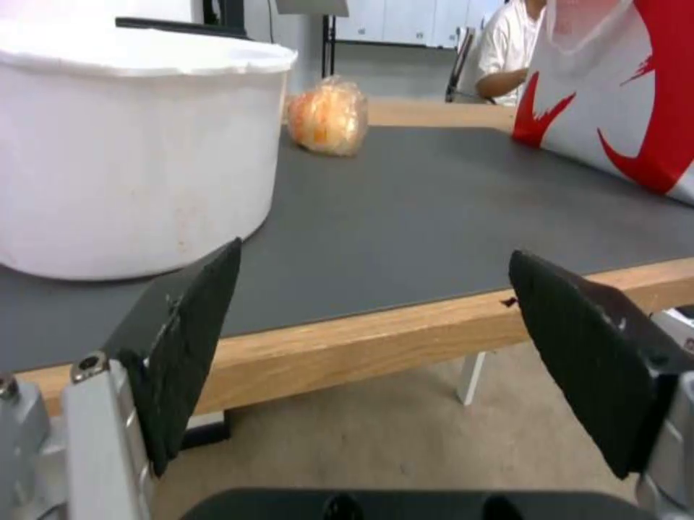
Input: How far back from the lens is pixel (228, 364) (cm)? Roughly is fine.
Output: About 18 centimeters.
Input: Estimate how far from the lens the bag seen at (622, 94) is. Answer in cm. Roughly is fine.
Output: 42 centimeters, roughly.
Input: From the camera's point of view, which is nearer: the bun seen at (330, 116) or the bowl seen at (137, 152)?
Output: The bowl is closer to the camera.
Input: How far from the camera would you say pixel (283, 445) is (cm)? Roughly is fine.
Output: Estimated at 107 centimeters.
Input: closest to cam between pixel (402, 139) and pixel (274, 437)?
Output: That would be pixel (402, 139).
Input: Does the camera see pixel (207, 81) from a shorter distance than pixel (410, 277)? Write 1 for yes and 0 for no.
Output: 1
